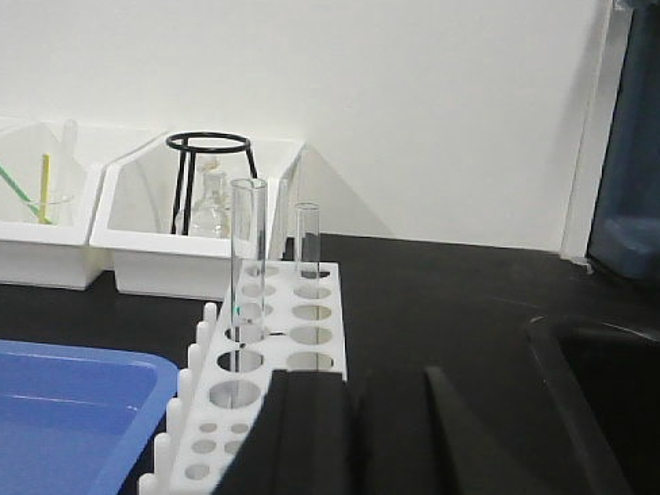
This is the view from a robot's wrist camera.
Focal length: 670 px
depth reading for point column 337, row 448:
3.5 inches
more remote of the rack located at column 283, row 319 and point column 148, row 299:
Point column 148, row 299
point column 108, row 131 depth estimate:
30.8 inches
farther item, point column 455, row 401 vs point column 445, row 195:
Point column 445, row 195
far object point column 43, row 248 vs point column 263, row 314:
Point column 43, row 248
